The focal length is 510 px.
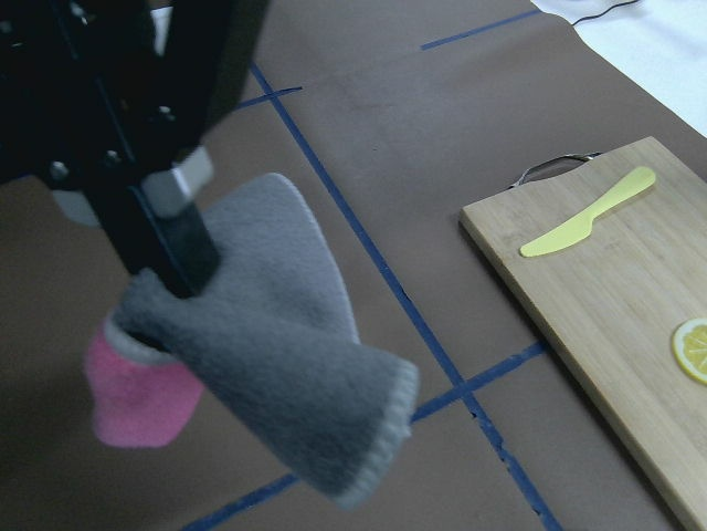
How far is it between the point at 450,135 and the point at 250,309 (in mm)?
435

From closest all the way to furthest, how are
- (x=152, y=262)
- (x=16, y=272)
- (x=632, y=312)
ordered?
(x=152, y=262) → (x=632, y=312) → (x=16, y=272)

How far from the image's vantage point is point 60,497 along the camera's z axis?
1.169 ft

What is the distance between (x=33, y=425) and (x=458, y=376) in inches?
12.93

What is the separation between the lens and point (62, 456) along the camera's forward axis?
0.372 meters

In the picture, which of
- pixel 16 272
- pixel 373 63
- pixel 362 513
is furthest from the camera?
pixel 373 63

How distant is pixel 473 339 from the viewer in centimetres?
42.6

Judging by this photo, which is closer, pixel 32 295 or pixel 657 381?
pixel 657 381

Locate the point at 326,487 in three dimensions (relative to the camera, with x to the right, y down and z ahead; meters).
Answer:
(-0.009, 0.071, 0.161)

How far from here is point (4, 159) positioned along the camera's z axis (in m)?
0.150

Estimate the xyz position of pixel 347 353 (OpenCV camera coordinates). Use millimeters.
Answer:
(-2, 29, 168)

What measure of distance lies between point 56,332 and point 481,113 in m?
0.483

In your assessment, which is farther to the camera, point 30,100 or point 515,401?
point 515,401

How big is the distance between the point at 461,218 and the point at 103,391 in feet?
1.199

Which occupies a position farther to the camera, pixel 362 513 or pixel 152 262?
pixel 362 513

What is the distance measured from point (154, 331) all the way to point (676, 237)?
18.29 inches

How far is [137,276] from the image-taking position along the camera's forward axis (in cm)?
17.7

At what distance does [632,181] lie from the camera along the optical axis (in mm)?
498

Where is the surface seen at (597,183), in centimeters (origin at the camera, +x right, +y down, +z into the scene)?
(23.8, -7.9, 50.2)

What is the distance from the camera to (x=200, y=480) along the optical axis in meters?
0.363

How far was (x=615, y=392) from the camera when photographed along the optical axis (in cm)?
38.5

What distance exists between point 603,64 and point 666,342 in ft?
1.285

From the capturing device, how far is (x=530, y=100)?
59.8 centimetres
